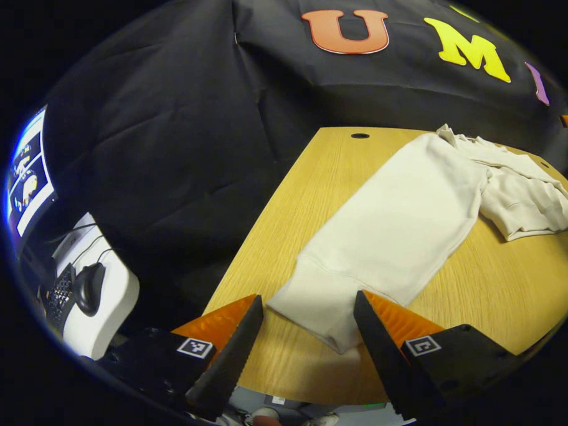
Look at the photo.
Q: Which one's further back, the spot at (205, 266) or the spot at (382, 181)?
A: The spot at (205, 266)
Q: What's the additional depth of the wooden table seen at (313, 195) compared with the spot at (329, 240)? No need to be exact.
A: 8 centimetres
Q: Measure the spot at (205, 266) to the wooden table seen at (313, 195), straight line. No need to be exact.
A: 69 centimetres
Q: Using depth, how far is the spot at (157, 225) from the spot at (329, 240)? No need to be exact.
A: 64 centimetres
